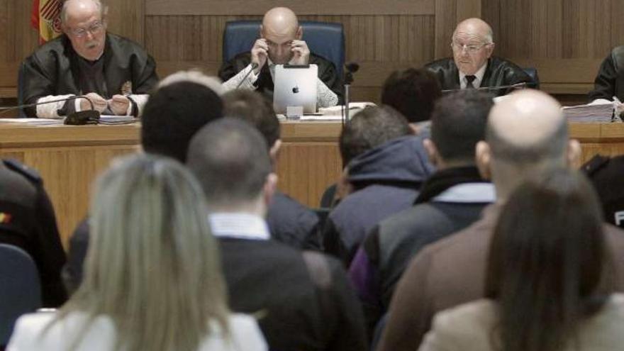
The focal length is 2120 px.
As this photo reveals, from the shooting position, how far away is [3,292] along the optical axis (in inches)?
229

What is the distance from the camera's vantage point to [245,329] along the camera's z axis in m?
3.59

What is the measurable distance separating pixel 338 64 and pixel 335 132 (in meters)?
2.58

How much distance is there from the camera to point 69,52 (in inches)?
445

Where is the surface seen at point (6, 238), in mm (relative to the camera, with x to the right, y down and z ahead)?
(-872, 180, 6048)

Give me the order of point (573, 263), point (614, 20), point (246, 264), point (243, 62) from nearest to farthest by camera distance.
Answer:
point (573, 263) → point (246, 264) → point (243, 62) → point (614, 20)

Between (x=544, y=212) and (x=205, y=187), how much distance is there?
39.9 inches

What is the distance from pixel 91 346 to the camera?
357 centimetres

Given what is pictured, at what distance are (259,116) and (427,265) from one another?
6.08 feet

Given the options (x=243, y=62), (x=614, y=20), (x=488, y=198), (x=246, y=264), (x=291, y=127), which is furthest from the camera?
(x=614, y=20)

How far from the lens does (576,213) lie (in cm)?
341

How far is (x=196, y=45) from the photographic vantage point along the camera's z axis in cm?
1328

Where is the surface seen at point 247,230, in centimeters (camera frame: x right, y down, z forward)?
(-13, 11, 417)

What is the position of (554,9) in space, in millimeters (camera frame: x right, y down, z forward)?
(1581, -1083, 13822)

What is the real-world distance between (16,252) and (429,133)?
136 centimetres

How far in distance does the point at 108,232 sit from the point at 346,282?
0.88 meters

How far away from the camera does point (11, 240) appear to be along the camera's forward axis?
239 inches

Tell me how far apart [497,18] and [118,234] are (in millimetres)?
10740

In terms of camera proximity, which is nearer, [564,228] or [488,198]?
[564,228]

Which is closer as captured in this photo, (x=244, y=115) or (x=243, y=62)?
(x=244, y=115)

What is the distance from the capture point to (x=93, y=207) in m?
3.61

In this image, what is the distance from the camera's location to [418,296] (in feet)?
13.6

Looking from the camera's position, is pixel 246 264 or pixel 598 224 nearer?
pixel 598 224
